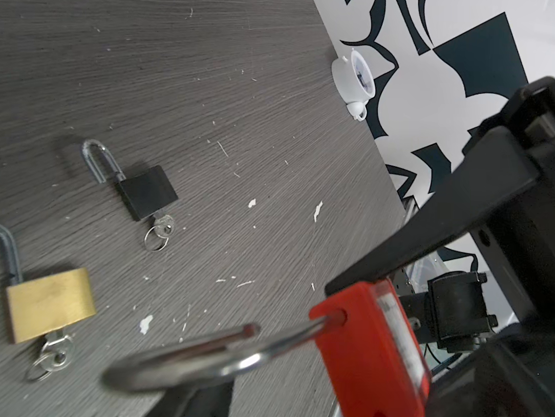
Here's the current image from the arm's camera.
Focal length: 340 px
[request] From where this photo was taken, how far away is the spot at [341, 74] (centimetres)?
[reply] 57
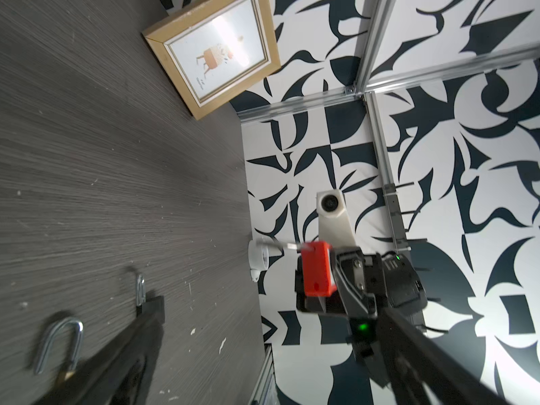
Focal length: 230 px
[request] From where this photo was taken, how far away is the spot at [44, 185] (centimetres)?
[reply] 17
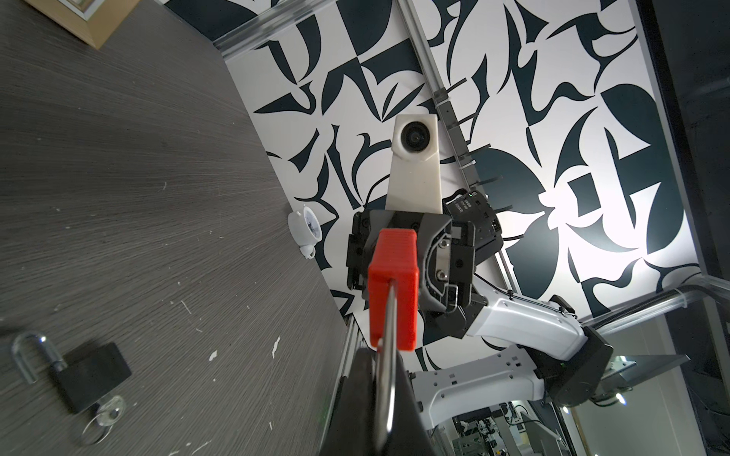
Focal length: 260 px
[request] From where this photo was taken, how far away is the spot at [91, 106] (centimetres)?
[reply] 25
